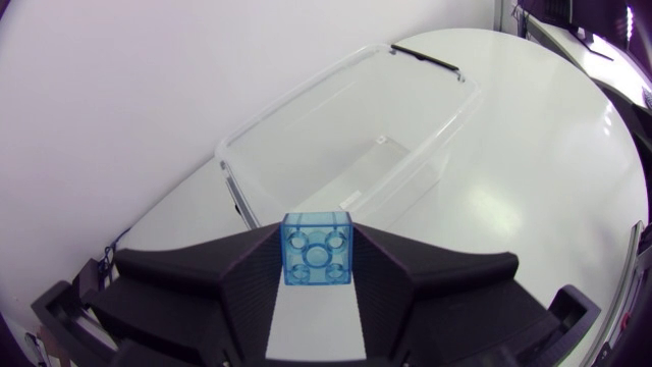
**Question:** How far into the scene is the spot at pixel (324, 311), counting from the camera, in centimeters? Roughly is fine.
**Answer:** 28 centimeters

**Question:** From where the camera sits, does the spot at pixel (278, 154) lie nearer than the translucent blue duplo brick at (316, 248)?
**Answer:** No

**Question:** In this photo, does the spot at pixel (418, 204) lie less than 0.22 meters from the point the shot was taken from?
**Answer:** No

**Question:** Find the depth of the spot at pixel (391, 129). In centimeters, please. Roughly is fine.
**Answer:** 43 centimeters

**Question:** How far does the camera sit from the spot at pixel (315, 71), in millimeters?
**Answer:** 581 millimeters

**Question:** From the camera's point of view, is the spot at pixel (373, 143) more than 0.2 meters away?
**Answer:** Yes

